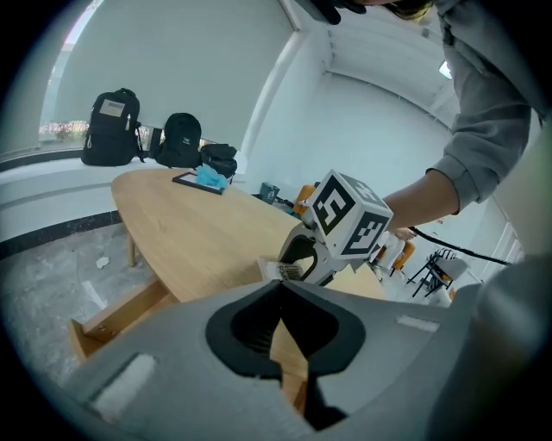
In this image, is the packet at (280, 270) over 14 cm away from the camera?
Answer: yes
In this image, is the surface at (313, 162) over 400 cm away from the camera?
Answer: no
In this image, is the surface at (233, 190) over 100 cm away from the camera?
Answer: no
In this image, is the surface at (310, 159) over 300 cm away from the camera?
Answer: no
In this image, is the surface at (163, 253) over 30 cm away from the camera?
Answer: no
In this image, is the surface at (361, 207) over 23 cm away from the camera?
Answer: no
